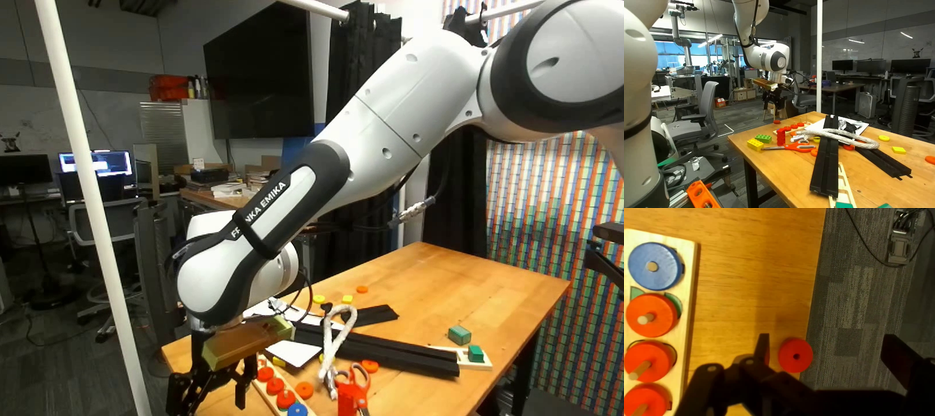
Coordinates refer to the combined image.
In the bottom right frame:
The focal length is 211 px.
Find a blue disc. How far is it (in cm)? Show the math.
Location: (667, 270)
Edges: (644, 288), (665, 244)
Size in the image = √((665 - 644)² + (288 - 244)²) = 49 px
Actual size ≈ 3.8 cm
Distance = focal length × actual size / size in the image = 211 × 3.8 / 49 = 16.4 cm
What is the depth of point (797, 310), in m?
0.217
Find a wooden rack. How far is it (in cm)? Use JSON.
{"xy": [692, 265], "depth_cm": 18.0}
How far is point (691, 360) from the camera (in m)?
0.209
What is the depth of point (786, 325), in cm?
21.8
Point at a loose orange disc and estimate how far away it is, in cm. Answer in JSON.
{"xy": [795, 355], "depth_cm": 21.9}
